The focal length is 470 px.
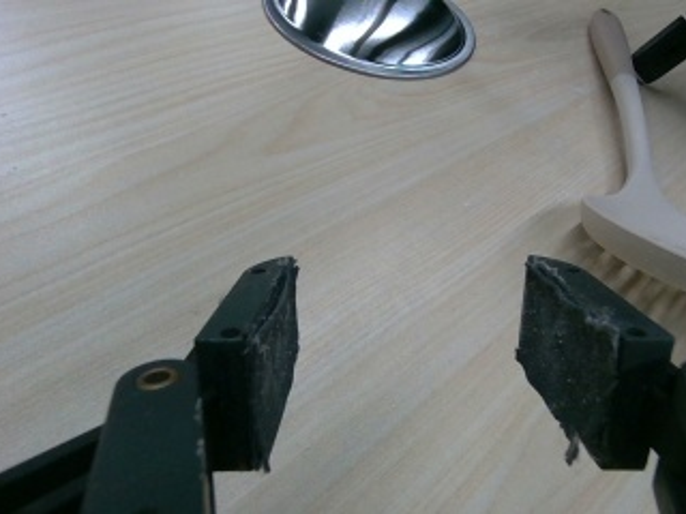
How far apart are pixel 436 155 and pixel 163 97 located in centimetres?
14.5

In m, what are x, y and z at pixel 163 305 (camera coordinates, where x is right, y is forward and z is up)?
(-0.065, 0.175, -0.018)

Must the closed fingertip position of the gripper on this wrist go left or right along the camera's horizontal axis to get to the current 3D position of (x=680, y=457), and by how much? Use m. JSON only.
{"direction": "right", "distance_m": 0.030}

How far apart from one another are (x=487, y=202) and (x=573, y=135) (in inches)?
4.11

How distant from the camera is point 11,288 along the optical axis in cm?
16.9

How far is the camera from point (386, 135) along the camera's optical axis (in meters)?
0.257

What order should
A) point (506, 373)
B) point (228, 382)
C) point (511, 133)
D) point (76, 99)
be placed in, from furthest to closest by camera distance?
point (511, 133), point (76, 99), point (506, 373), point (228, 382)

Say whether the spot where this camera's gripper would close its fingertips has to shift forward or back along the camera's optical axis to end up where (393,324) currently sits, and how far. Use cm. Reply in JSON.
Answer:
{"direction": "forward", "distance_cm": 7.4}

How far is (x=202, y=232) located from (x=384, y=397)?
0.327 ft

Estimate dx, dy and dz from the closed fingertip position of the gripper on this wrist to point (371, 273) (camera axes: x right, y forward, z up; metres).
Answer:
(-0.004, 0.087, 0.001)

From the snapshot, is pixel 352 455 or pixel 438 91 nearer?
pixel 352 455

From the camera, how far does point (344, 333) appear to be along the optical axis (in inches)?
7.11

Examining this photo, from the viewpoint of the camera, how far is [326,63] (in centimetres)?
28.8

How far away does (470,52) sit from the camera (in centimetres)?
32.1

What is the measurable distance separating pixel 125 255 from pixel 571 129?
273mm

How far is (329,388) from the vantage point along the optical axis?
0.166m

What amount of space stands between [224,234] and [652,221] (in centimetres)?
22.4

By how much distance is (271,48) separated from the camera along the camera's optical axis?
0.937ft

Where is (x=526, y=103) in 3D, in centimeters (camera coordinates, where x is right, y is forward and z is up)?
(12.4, 30.5, 10.3)

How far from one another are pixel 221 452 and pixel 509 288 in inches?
6.58

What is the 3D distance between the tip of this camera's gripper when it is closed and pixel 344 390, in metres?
0.070

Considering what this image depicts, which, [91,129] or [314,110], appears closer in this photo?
[91,129]

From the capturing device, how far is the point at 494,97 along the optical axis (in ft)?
0.991

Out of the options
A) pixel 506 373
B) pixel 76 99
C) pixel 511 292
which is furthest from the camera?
pixel 76 99

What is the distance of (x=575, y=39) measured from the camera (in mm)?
383

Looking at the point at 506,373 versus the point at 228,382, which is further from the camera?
the point at 506,373

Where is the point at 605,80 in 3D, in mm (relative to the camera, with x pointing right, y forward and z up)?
(206, 351, 139)
